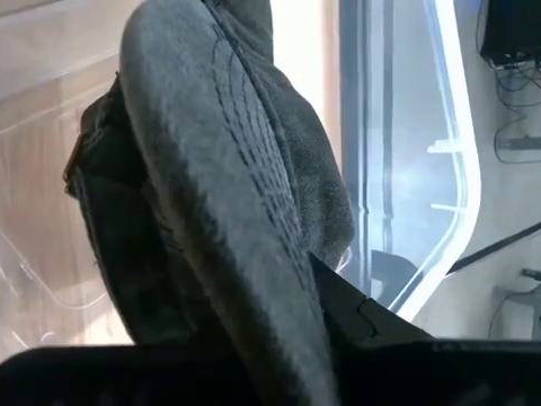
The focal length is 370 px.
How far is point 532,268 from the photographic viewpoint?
342.6 centimetres

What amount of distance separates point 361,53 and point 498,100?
9.315 ft

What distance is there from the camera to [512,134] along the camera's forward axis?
2788 mm

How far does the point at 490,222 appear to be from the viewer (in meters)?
2.765

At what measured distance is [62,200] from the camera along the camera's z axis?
207 millimetres

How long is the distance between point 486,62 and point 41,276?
2.966m

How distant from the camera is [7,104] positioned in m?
0.185

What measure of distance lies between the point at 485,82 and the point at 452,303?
4.997ft

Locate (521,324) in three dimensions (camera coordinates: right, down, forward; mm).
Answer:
(1978, 959, 2939)

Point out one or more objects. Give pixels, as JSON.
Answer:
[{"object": "grey hat", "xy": [227, 203]}]

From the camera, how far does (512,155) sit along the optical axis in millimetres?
2856

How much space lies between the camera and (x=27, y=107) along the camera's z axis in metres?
0.191

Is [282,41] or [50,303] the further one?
[282,41]

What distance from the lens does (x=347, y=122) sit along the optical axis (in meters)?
0.347

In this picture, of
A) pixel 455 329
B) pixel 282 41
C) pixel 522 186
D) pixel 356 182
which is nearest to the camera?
pixel 282 41

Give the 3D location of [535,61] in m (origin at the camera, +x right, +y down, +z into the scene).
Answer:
(1.764, -0.942, 2.483)

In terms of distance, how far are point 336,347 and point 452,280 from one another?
2.772 meters

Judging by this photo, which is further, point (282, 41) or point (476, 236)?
point (476, 236)
